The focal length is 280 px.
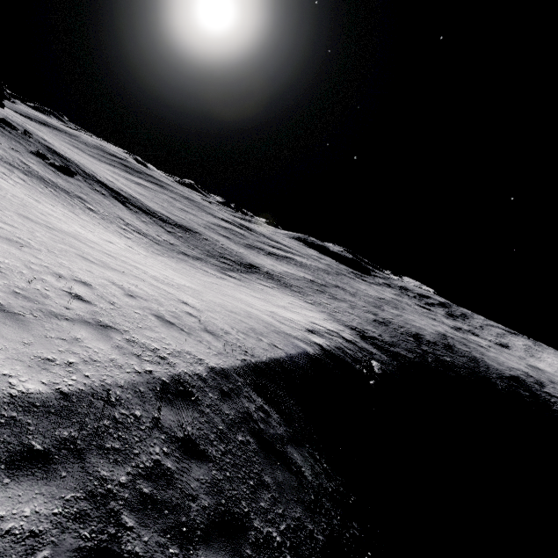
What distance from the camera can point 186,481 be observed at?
14.1 ft

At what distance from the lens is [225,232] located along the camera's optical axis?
242 feet

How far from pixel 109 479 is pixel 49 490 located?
0.67m

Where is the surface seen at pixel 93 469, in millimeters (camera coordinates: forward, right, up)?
(3357, -2217, -2280)

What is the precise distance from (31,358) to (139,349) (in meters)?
2.05

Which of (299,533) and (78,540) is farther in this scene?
(299,533)

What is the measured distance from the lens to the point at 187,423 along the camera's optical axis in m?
5.12

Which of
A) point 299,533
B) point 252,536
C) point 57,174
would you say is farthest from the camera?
point 57,174

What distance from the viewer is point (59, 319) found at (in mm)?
5090

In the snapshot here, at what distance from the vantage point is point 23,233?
338 inches

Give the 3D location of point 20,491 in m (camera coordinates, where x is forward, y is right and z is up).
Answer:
(2.70, -2.48, -2.04)

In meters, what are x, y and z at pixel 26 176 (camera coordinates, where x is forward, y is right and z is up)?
(23.68, -21.30, 8.67)

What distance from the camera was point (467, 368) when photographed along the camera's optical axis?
46.9 m

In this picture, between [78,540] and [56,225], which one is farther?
[56,225]

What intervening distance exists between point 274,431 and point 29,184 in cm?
2667

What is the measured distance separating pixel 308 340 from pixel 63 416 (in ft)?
55.1

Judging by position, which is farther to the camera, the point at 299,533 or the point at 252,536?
the point at 299,533

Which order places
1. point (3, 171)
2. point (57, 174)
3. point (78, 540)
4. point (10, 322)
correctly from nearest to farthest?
point (78, 540)
point (10, 322)
point (3, 171)
point (57, 174)

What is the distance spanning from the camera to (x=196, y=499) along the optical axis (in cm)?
421

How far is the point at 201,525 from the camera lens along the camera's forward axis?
13.1 ft

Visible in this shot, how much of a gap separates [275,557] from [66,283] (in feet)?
22.4

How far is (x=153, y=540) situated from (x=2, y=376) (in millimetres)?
2649

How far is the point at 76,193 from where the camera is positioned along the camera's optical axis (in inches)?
1193
